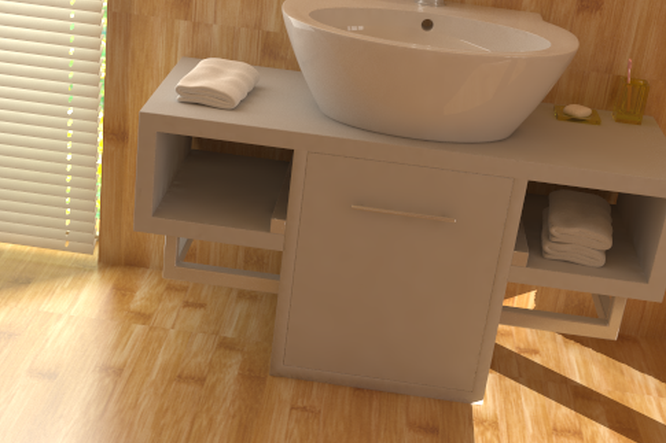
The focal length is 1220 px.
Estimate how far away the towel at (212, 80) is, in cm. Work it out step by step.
Endpoints: (183, 76), (251, 89)
Real span ~ 15.4 cm
Span in pixels = sqrt((251 - 183)**2 + (89 - 76)**2) = 69 px
Depth = focal length * real span / span in pixels = 1220 * 15.4 / 69 = 272.3 cm
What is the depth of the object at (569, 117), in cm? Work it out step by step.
Endpoints: (554, 112), (600, 118)
Real span ~ 10.7 cm
Span in pixels = sqrt((600 - 554)**2 + (118 - 112)**2) = 46 px
Depth = focal length * real span / span in pixels = 1220 * 10.7 / 46 = 283.8 cm
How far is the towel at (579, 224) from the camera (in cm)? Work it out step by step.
Endpoints: (547, 219), (611, 219)
Real span ~ 14.3 cm
Span in pixels = 611 - 547 = 64 px
Depth = focal length * real span / span in pixels = 1220 * 14.3 / 64 = 272.6 cm
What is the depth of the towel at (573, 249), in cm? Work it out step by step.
Endpoints: (543, 219), (604, 264)
Real span ~ 16.9 cm
Span in pixels = sqrt((604 - 543)**2 + (264 - 219)**2) = 76 px
Depth = focal length * real span / span in pixels = 1220 * 16.9 / 76 = 271.3 cm
